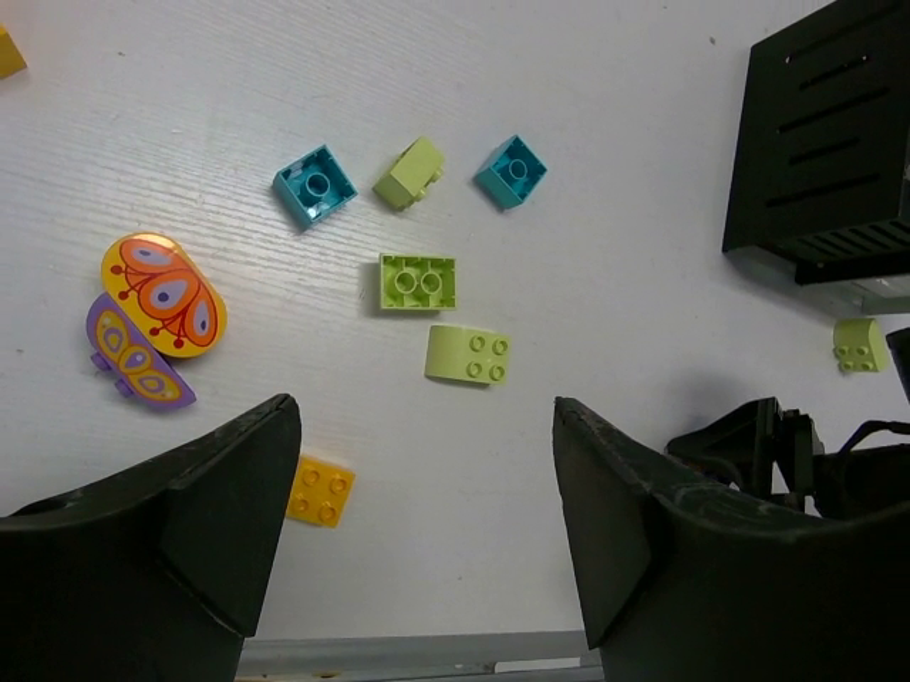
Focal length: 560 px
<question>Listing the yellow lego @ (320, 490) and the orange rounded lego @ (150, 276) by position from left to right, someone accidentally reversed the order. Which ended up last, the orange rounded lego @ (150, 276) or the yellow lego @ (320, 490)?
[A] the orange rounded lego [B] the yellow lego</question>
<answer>A</answer>
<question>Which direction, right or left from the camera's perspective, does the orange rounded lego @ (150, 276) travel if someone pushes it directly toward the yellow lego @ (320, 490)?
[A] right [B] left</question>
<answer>A</answer>
